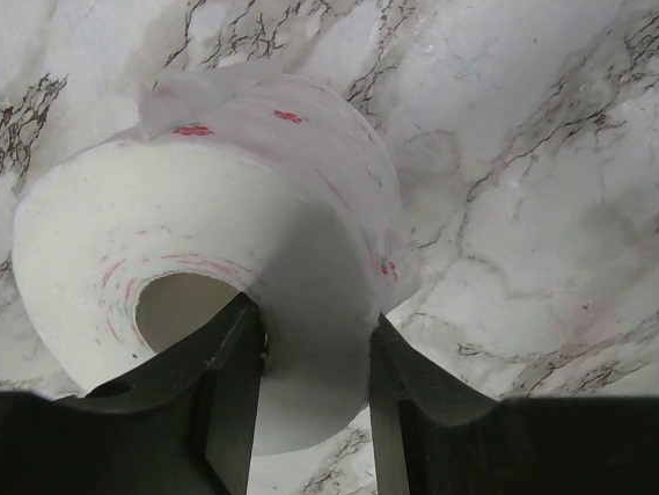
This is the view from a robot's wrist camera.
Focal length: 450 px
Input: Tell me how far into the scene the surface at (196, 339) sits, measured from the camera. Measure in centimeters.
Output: The camera is 10.1 cm from the surface at (196, 339).
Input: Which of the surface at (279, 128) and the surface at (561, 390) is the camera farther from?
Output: It's the surface at (561, 390).
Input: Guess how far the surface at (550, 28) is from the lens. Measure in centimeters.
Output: Maybe 20.8 cm.
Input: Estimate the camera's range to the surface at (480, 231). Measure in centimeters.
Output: Roughly 23.8 cm from the viewpoint.
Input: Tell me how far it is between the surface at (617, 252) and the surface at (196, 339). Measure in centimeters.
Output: Estimated: 22.6 cm.
